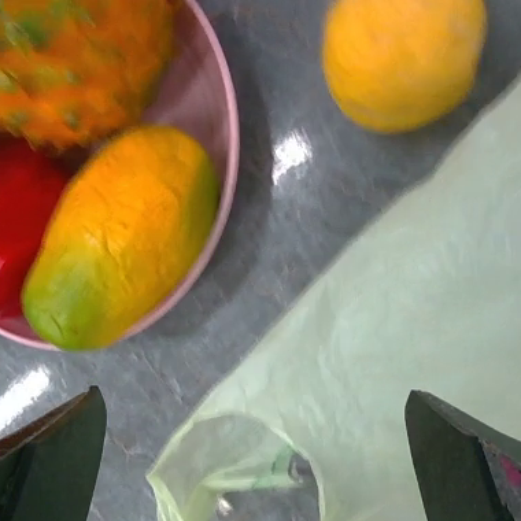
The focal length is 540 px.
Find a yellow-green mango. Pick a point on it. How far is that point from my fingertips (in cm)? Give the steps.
Where the fingertips would meet: pixel (255, 405), depth ≈ 14.9 cm
Yellow-green mango: pixel (121, 233), depth ≈ 21.4 cm
Ahead = object depth − fingertip depth = 21.4 − 14.9 = 6.5 cm
Right of the fingertips ≈ -5.4 cm
Down from the fingertips ≈ -5.9 cm
Straight-line distance = √(ahead² + right² + down²) = √(6.5² + (-5.4)² + (-5.9)²) = 10.3 cm
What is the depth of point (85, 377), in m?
0.31
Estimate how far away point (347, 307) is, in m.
0.23
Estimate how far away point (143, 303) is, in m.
0.24
